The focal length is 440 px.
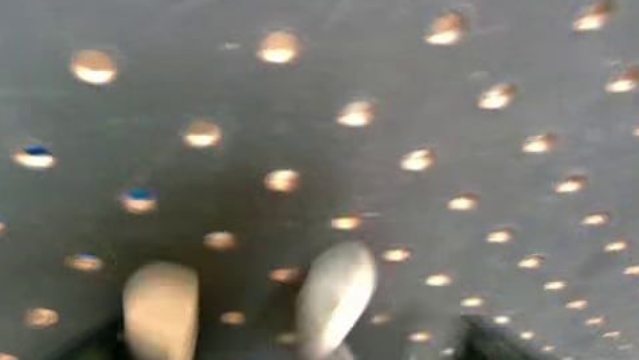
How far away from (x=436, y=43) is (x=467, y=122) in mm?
18

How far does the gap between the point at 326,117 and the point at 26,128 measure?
1.90 inches

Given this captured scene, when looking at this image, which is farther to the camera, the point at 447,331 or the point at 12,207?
the point at 447,331

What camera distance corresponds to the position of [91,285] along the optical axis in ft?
0.271

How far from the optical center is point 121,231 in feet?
0.253

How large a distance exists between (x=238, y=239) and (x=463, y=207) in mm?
50

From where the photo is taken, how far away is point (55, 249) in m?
0.075

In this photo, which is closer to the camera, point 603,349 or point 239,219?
point 239,219

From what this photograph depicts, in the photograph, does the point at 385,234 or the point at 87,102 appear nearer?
the point at 87,102

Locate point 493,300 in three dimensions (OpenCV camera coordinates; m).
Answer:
(0.047, 0.033, 0.122)

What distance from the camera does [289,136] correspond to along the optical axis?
0.250ft

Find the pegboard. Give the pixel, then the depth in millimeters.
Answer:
(423, 90), 79 millimeters

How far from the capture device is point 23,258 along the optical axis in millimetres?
75

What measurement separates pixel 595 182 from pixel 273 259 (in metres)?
0.076

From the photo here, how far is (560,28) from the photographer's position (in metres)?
0.080

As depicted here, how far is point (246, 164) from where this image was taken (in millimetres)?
77

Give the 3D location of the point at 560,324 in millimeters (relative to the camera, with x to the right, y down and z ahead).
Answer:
(75, 45, 142)

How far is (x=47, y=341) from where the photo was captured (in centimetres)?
8.8
